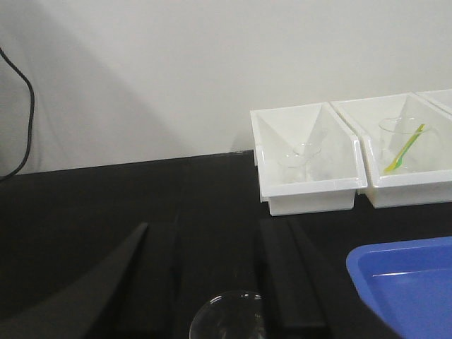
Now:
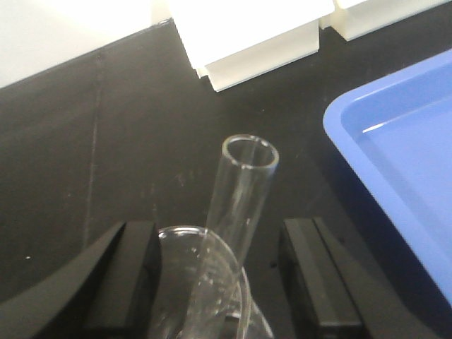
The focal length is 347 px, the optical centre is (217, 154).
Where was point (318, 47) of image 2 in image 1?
[352, 206]
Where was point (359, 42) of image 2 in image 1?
[383, 211]
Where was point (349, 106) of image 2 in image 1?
[366, 255]
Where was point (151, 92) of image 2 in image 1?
[222, 202]
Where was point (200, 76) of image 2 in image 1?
[261, 201]
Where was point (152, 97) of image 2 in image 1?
[222, 205]
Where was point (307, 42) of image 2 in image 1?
[345, 201]
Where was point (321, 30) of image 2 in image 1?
[357, 195]
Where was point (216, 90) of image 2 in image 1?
[272, 214]
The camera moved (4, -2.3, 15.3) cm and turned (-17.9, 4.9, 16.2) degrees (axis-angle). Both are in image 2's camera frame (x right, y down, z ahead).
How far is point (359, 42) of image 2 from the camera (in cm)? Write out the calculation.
Same point in image 1: (383, 211)
Lens distortion: small
Without the rotation = (383, 211) rotated by (17.9, -4.9, -16.2) degrees = (344, 59)
Disparity in y = 59 - 42 = 17 px
Pixels from centre = 59 - 154 = -95 px
Depth = (focal length * move down - pixels from centre * move ahead) / disparity = (347 * (-2.3) - (-95) * 15.3) / 17 = (-798.1 - (-1453.5)) / 17 = 655.4 / 17 = 38.6 cm
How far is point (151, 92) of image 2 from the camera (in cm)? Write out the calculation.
Same point in image 1: (222, 202)
Lens distortion: small
Without the rotation = (222, 202) rotated by (17.9, -4.9, -16.2) degrees = (190, 95)
Disparity in x = 190 - 151 = 39 px
Pixels from centre = 190 - 217 = -27 px
Depth = (focal length * move right - pixels from centre * move ahead) / disparity = (347 * 4 - (-27) * 15.3) / 39 = (1388 - (-413.1)) / 39 = 1801.1 / 39 = 46.2 cm
